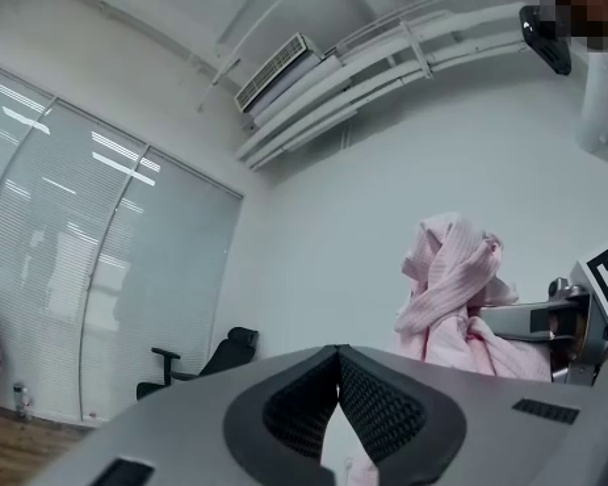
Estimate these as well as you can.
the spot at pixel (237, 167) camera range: 2.155 metres
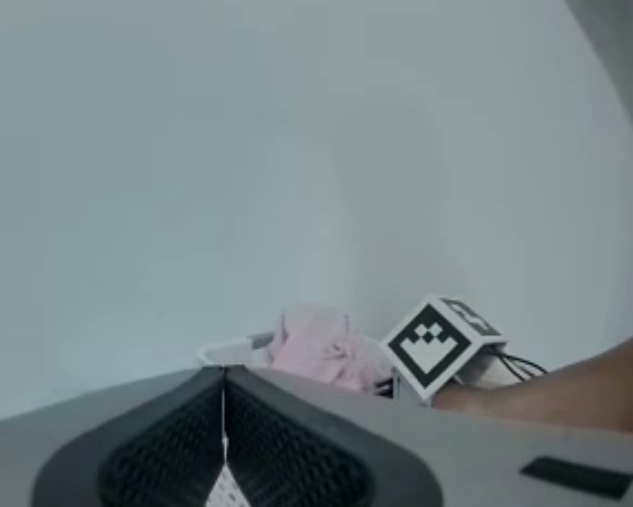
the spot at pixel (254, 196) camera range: 0.548 metres
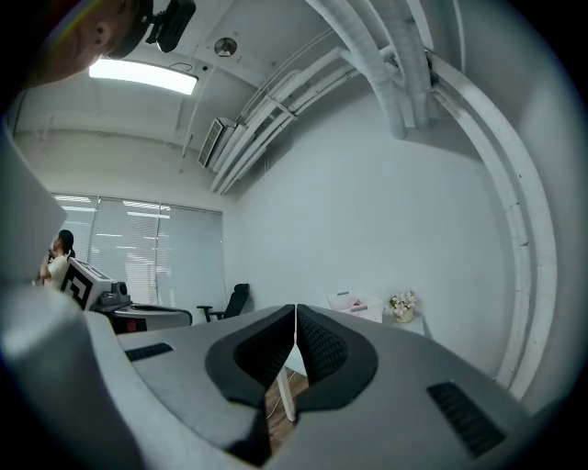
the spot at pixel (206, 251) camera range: 2.096 metres
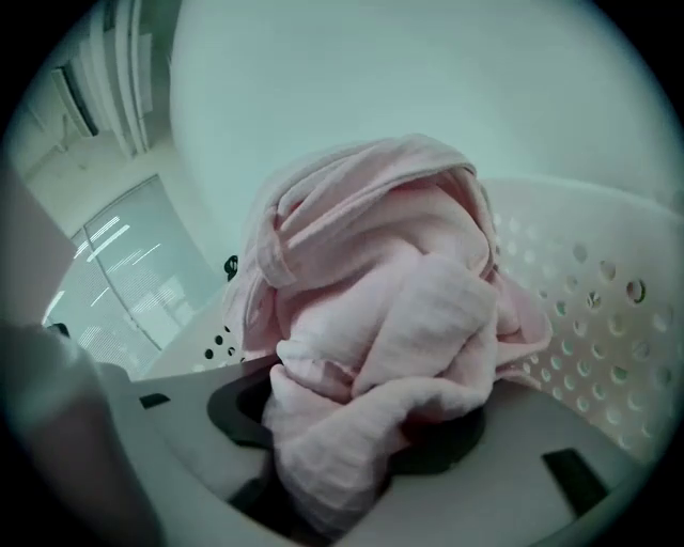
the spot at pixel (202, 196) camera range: 1.005 metres
